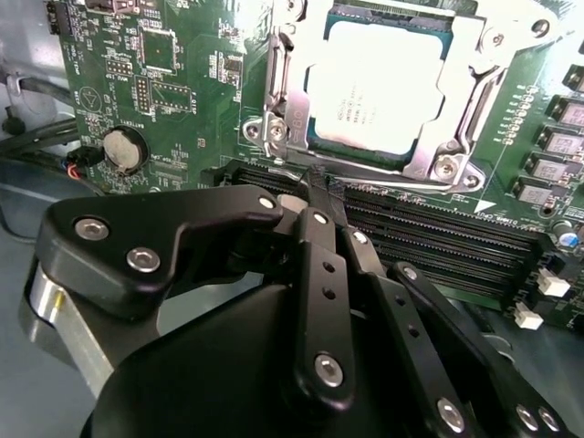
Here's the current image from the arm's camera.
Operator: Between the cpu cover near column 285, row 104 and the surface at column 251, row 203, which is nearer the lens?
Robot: The surface at column 251, row 203
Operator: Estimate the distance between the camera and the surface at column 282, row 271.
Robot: 11.0 centimeters
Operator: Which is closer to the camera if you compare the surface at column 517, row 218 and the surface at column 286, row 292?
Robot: The surface at column 286, row 292
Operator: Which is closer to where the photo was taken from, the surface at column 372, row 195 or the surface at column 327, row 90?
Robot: The surface at column 327, row 90
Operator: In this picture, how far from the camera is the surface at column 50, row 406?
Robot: 11.7 centimeters
